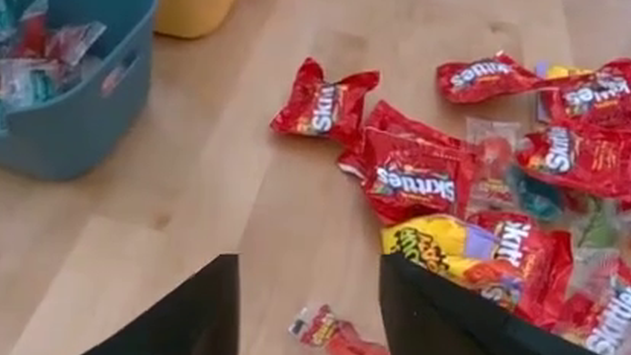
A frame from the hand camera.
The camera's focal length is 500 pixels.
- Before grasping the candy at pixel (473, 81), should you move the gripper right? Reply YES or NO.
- YES
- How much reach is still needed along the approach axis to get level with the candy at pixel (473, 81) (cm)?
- About 29.9 cm
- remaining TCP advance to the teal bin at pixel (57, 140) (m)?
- About 0.178 m
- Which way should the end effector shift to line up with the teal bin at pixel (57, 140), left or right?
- Left
